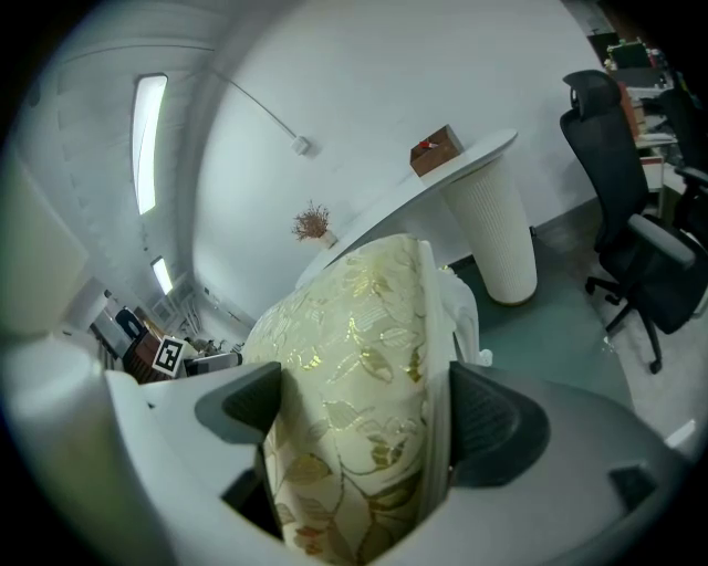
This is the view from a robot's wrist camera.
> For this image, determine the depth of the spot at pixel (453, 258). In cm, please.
111.9
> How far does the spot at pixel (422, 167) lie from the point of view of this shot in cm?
58.7
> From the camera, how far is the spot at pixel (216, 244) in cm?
170.1
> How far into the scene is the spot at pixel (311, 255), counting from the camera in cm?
145.0
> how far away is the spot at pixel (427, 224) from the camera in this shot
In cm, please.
100.9
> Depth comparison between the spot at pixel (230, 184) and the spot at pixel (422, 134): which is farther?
spot at pixel (230, 184)
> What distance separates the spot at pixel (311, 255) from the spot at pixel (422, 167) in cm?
113.4
